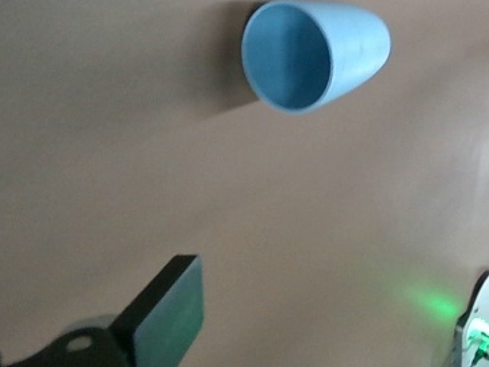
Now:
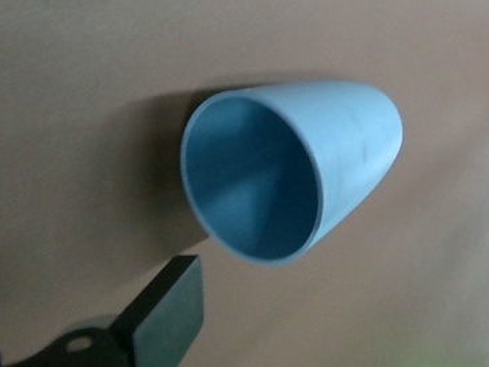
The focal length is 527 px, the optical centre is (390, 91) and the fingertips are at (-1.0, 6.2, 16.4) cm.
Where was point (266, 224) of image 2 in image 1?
[292, 88]
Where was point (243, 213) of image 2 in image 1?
[279, 80]
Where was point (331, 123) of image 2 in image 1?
[343, 30]
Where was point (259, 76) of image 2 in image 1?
out of view
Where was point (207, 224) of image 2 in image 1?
[254, 82]
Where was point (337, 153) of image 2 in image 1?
[344, 50]
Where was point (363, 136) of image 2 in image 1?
[362, 43]
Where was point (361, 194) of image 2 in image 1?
[357, 81]
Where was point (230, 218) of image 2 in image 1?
[270, 81]
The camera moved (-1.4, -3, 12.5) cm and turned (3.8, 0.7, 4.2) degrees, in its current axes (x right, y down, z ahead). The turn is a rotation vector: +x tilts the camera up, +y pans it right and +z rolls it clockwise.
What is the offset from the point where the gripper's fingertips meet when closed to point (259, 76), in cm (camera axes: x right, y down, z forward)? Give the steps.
Match in image 1: out of view, so can't triangulate
Depth: about 27.5 cm
Right of the camera = (x - centre x) * depth / focal length = (259 - 390) * 27.5 / 527 = -6.8 cm
Down from the camera = (y - centre y) * depth / focal length = (76 - 91) * 27.5 / 527 = -0.8 cm
Offset = (right, down, depth) - fingertips = (-6.8, -0.8, 27.5) - (-1.0, 6.2, 16.4) = (-5.8, -7.0, 11.1) cm
Would closing now pinch that exact spot? no
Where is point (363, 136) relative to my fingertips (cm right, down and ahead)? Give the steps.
Match in image 1: (362, 43)
Lens distortion: small
Corrected for the turn = (362, 43) rotated by (-3.8, -0.7, -4.2) degrees = (354, 80)
Disparity in y = 80 - 136 = -56 px
Pixels from centre = 80 - 91 = -11 px
Depth = (focal length * move down - pixels from centre * move ahead) / disparity = (527 * (-3) - (-11) * 12.5) / (-56) = (-1581 - (-137.5)) / (-56) = -1443.5 / (-56) = 25.8 cm
Right of the camera = (x - centre x) * depth / focal length = (363 - 390) * 25.8 / 527 = -1.3 cm
Down from the camera = (y - centre y) * depth / focal length = (136 - 91) * 25.8 / 527 = 2.2 cm
Offset = (right, down, depth) - fingertips = (-1.3, 2.2, 25.8) - (-1.0, 6.2, 16.4) = (-0.3, -4.0, 9.4) cm
Would closing now pinch that exact spot? no
